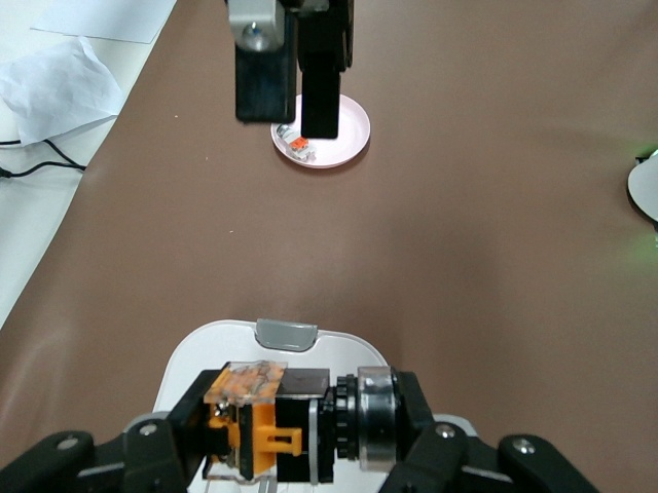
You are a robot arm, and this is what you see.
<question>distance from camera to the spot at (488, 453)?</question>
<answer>10.9 centimeters</answer>
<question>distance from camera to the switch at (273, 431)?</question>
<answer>11.8 centimeters</answer>
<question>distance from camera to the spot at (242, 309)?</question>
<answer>59.4 centimeters</answer>
